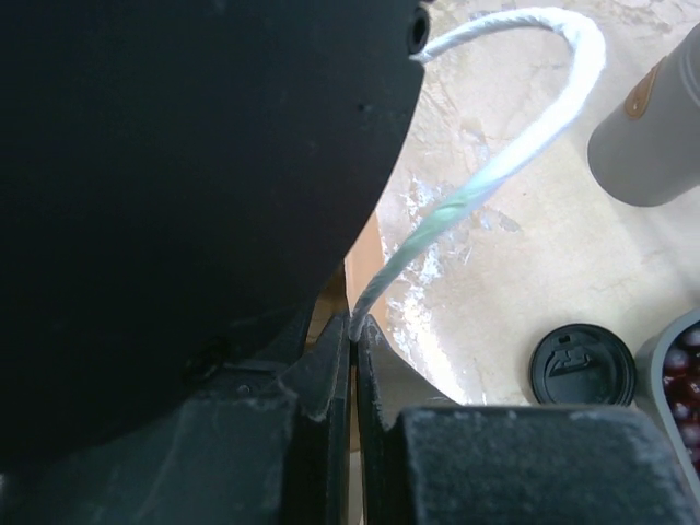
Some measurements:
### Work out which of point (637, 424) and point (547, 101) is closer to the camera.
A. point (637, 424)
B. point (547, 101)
A. point (637, 424)

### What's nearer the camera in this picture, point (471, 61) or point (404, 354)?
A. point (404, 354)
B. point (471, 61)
A. point (404, 354)

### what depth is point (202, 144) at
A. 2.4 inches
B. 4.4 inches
A. 2.4 inches

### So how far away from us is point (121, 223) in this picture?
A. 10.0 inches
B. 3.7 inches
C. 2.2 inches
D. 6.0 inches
C. 2.2 inches

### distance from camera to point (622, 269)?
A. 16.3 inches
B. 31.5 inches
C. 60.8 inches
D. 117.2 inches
A. 16.3 inches

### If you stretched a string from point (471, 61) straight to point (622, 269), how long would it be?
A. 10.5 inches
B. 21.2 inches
A. 10.5 inches

